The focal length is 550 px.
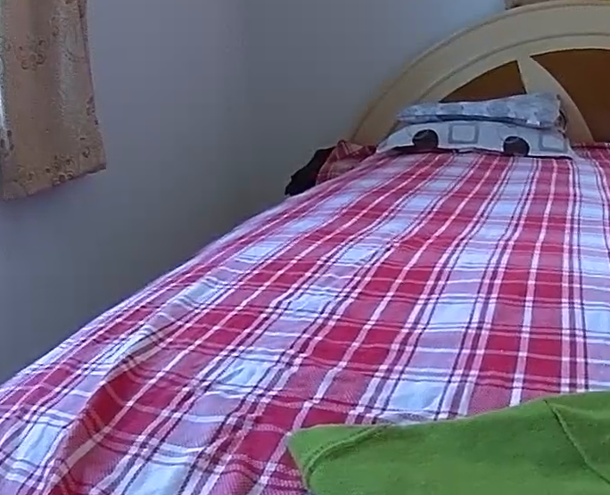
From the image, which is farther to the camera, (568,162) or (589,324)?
(568,162)

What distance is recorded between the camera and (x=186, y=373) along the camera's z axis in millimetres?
472

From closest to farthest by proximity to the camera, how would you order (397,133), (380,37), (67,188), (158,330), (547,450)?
(547,450) → (158,330) → (67,188) → (397,133) → (380,37)

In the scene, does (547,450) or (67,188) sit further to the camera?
(67,188)

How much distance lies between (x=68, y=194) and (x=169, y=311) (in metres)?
0.842

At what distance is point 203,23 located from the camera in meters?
1.763

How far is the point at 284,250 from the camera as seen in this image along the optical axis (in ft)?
2.556

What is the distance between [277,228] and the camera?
916mm

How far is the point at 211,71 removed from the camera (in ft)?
6.011

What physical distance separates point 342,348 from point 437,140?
1137mm

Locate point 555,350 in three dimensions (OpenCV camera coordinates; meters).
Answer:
(0.219, 0.088, 0.436)

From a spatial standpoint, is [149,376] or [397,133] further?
[397,133]

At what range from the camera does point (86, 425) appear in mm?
391

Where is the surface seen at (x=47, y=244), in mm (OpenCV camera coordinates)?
(-634, -34, 1232)

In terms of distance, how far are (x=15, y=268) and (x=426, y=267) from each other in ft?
3.170

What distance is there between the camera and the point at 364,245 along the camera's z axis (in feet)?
2.481

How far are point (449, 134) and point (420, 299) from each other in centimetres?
104.4

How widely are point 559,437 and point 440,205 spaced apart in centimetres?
72.1

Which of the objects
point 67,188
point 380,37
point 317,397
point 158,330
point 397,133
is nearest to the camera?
point 317,397

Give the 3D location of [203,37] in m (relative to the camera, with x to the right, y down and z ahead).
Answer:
(-0.377, -0.724, 1.772)

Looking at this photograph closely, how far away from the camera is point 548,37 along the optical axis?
5.158ft

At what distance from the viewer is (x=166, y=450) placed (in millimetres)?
367

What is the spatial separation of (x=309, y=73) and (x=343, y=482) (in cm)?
185.5
